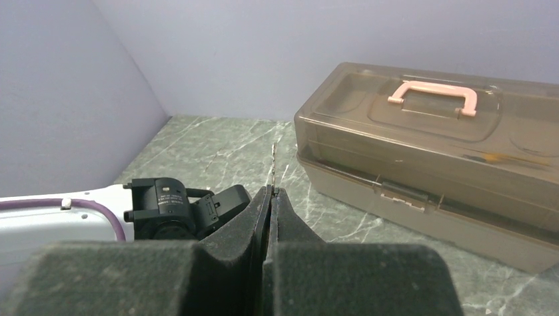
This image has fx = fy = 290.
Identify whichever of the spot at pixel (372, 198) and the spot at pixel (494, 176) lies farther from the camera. the spot at pixel (372, 198)
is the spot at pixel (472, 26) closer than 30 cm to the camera nope
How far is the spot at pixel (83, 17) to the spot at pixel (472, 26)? 90 cm
